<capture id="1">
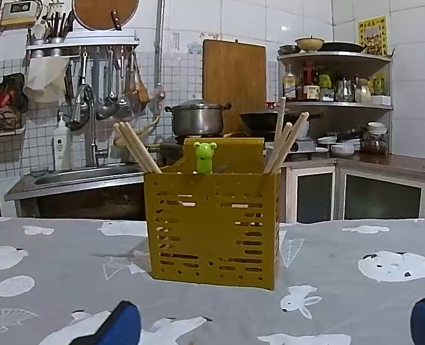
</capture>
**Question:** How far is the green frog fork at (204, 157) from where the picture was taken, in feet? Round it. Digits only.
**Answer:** 1

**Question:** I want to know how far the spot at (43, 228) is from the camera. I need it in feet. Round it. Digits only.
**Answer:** 2

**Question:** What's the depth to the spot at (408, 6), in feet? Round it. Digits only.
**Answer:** 5

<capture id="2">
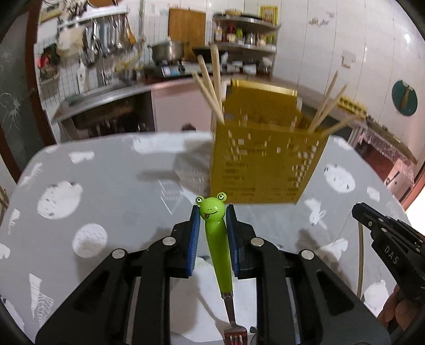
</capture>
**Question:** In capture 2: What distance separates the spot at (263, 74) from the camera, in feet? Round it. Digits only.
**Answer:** 5

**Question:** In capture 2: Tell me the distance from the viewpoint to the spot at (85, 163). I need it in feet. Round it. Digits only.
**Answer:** 1

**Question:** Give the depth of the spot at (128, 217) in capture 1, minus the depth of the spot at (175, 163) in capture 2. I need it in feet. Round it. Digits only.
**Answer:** 3

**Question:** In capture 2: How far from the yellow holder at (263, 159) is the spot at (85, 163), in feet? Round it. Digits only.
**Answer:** 1

